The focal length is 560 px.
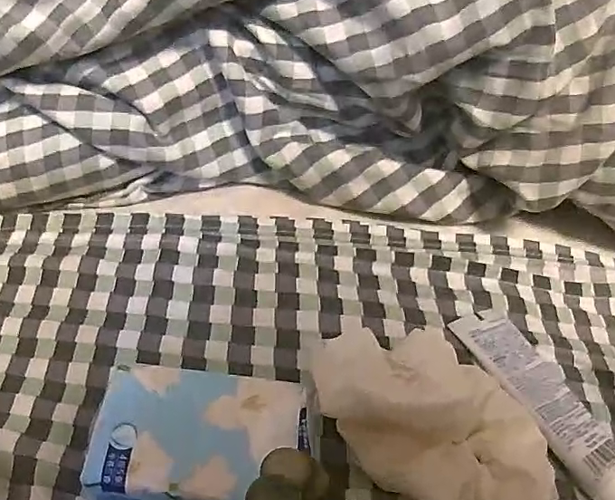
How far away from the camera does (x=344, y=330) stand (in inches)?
9.32

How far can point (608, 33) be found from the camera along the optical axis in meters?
0.22

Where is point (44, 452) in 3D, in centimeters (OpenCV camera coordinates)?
(-9.6, 7.0, 17.7)

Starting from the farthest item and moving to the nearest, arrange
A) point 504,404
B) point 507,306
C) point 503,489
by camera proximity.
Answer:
1. point 507,306
2. point 504,404
3. point 503,489

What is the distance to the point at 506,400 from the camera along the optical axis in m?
0.19

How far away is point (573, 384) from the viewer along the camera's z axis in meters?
0.23

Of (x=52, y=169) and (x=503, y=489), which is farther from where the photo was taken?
(x=52, y=169)

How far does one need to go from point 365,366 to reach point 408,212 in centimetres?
14.4

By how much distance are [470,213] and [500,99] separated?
7.5 cm

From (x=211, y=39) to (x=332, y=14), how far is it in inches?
2.46

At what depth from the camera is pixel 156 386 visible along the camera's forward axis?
0.602 feet

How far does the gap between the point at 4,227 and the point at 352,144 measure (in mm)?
194

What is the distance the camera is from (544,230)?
307 millimetres

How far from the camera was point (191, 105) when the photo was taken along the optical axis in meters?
0.29

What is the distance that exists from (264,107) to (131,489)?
20.8cm

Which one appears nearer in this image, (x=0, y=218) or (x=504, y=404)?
(x=504, y=404)

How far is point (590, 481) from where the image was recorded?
183 mm

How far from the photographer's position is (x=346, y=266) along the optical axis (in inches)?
10.52

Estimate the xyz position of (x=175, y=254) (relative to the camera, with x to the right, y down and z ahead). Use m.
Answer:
(-0.063, 0.001, 0.262)

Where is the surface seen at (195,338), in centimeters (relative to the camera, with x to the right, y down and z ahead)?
(-4.7, 3.6, 22.8)

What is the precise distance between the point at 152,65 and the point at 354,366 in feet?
0.63

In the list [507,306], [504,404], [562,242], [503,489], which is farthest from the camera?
[562,242]

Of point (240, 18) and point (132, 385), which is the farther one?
point (240, 18)
